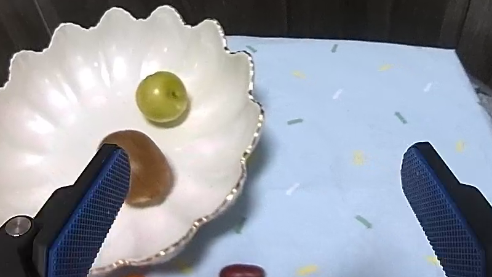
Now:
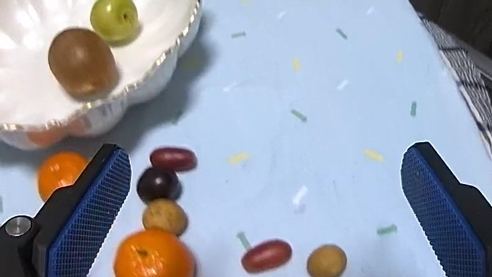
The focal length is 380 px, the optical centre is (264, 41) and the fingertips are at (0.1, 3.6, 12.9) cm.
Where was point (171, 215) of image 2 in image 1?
out of view
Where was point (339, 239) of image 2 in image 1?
out of view
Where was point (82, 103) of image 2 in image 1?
[139, 214]
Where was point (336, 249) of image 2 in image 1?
out of view
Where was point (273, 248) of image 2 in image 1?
out of view
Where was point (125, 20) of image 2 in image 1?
[173, 98]
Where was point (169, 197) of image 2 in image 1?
out of view
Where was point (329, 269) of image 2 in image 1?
out of view
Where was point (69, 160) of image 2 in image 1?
out of view
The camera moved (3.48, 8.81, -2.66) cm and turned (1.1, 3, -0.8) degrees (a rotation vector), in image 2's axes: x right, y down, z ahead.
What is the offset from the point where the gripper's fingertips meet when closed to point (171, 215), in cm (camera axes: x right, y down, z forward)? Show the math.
Match in image 1: out of view, so can't triangulate
Depth: about 21.0 cm
Right of the camera: about -5.7 cm
Down from the camera: about 10.6 cm
From the fingertips = (right, down, depth) - fingertips = (-5.7, 10.6, 21.0) - (0.1, 3.6, 12.9) = (-5.8, 7.0, 8.1) cm
Between the fingers? no
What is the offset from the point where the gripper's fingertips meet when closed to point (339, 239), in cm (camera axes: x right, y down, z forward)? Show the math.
Match in image 1: out of view, so can't triangulate
Depth: about 21.0 cm
Right of the camera: about 4.7 cm
Down from the camera: about 12.3 cm
From the fingertips = (right, down, depth) - fingertips = (4.7, 12.3, 21.0) - (0.1, 3.6, 12.9) = (4.6, 8.7, 8.1) cm
Between the fingers? no
